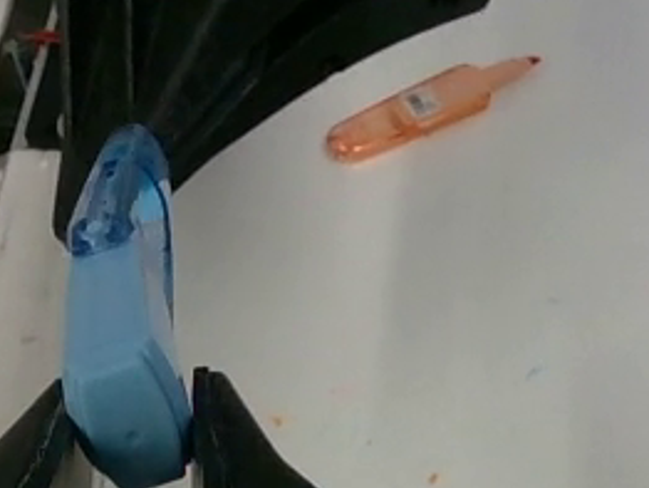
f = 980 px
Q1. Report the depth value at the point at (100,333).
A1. around 12.5 centimeters

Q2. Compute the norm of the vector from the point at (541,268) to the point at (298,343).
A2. around 11.6 centimeters

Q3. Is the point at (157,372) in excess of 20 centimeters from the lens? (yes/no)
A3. no

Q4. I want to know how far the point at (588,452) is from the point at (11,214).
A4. around 29.9 centimeters

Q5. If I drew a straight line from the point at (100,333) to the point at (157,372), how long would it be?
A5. around 1.0 centimeters

